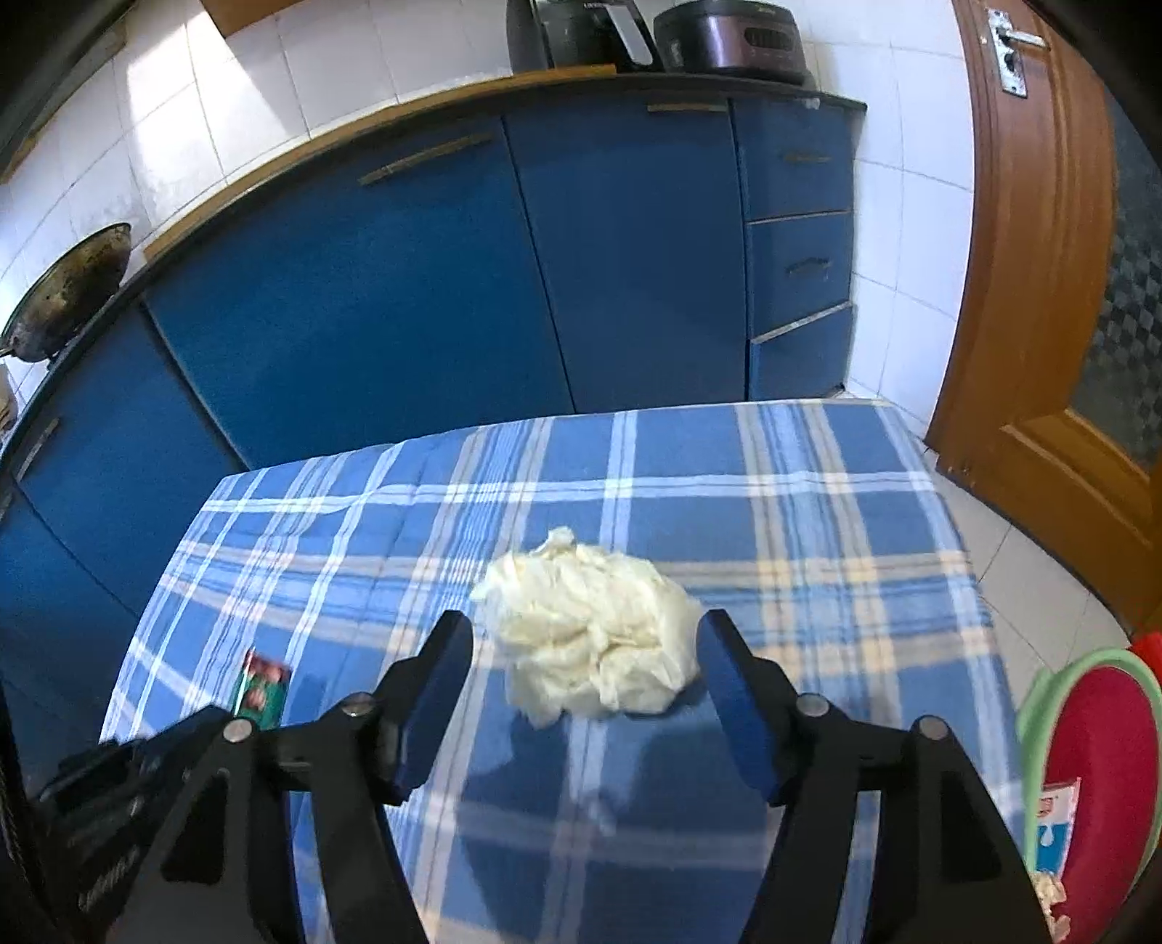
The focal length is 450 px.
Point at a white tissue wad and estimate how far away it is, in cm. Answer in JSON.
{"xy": [595, 634], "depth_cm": 11.9}
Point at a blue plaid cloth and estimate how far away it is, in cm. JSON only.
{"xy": [805, 519], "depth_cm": 17.5}
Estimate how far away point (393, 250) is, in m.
0.41
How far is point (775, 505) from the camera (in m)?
0.18
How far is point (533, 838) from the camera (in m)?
0.12
